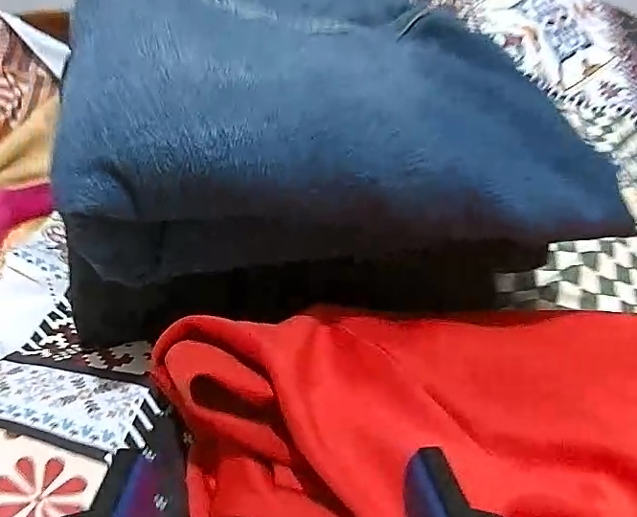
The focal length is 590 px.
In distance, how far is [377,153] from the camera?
7.89 inches

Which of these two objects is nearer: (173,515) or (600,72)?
(173,515)

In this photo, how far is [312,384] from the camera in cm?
22.1

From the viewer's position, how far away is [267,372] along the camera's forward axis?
21.3 centimetres

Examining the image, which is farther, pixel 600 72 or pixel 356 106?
pixel 600 72

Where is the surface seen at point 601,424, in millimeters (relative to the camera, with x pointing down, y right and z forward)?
(70, 126, 232)

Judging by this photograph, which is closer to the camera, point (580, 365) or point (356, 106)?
point (356, 106)

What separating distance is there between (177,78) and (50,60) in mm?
657

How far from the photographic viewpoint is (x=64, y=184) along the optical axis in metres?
0.177

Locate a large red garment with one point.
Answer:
(566, 463)

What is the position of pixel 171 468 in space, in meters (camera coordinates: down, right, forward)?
(0.089, -0.062, 0.234)

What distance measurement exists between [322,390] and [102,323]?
120mm

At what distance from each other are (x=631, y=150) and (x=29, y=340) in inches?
20.77

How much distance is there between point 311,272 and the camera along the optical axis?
256 millimetres

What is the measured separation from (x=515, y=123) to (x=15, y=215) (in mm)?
344

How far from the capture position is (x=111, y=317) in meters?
0.270

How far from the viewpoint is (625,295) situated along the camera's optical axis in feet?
1.078

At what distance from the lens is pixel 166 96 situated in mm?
186
